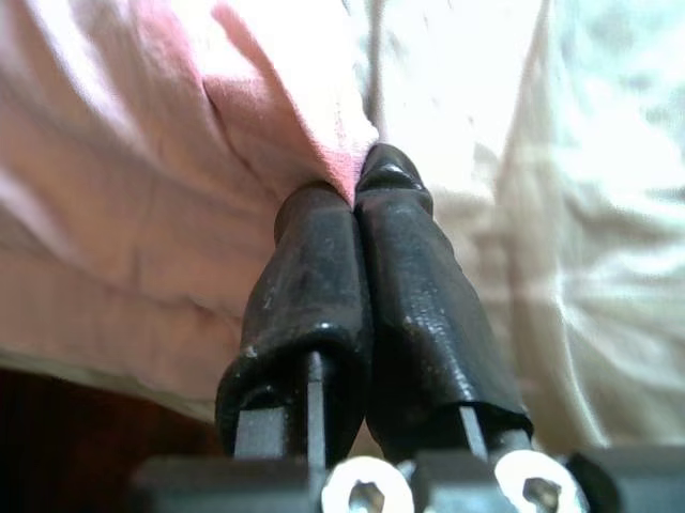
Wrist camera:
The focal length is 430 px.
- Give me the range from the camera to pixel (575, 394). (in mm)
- The z-distance from the camera to pixel (575, 394) is 145 mm.
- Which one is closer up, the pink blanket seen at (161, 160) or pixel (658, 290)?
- Between pixel (658, 290) and the pink blanket seen at (161, 160), the nearer to the camera turns out to be the pink blanket seen at (161, 160).
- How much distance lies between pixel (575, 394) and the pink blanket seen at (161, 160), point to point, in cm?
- A string stretched from pixel (575, 394) to the pink blanket seen at (161, 160) would measure 14.7 cm.
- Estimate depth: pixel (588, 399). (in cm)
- From the lens, pixel (588, 399) is about 14.4 cm away.
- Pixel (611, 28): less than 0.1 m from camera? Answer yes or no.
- no
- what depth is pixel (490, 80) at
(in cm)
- Pixel (490, 80) appears at a camera distance of 17.1 cm.
